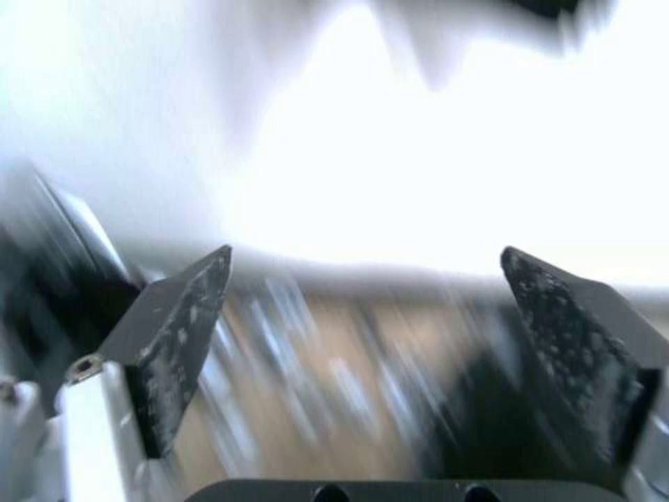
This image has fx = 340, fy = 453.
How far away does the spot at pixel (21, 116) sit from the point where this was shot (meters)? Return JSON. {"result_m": 0.376}
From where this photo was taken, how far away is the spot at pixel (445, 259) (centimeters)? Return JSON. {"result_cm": 55.3}
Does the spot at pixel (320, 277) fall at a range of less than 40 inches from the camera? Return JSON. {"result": true}
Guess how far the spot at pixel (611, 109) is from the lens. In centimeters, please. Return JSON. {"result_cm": 42.6}
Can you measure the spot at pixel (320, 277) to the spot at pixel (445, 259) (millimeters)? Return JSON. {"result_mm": 204}
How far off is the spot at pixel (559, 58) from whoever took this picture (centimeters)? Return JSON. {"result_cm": 38.7}
